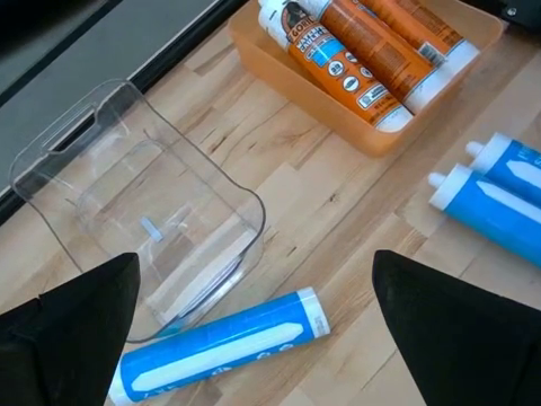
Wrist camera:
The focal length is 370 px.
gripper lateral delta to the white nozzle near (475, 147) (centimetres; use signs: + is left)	-24.1
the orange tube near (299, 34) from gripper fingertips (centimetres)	38.6
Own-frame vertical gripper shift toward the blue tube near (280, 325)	down
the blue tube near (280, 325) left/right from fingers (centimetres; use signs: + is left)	-3.9
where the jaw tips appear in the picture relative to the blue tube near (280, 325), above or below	above
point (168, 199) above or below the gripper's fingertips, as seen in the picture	above
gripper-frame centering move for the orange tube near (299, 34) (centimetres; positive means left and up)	(-7.3, 9.9)
